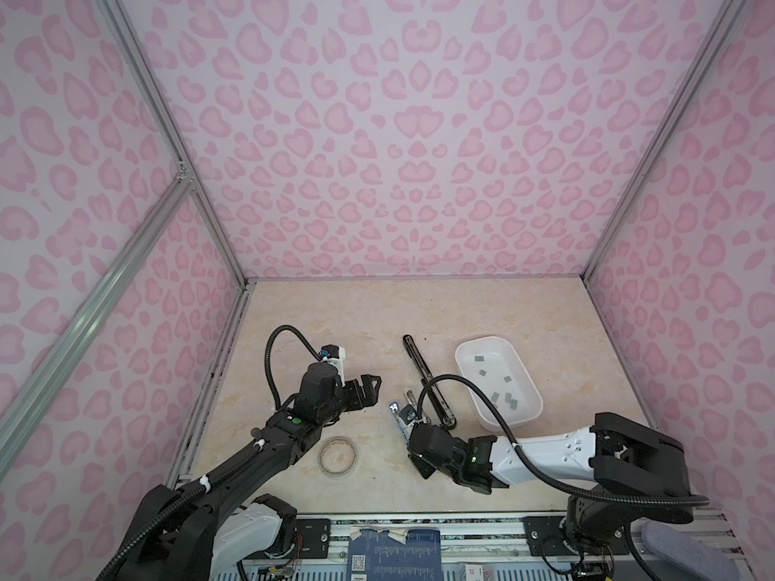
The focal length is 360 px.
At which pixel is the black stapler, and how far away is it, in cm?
(408, 342), 103.9 cm
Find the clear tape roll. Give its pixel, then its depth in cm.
(337, 456), 86.0 cm
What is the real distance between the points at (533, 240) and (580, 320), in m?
0.290
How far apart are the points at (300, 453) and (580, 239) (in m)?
1.036
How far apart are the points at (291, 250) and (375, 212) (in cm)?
31.3
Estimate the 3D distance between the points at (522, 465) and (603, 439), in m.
0.120
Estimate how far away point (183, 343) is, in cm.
97.0
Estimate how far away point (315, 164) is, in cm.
96.6
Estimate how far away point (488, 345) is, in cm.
99.0
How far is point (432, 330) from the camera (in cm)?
109.7
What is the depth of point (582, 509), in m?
0.626
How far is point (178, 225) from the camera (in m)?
0.942
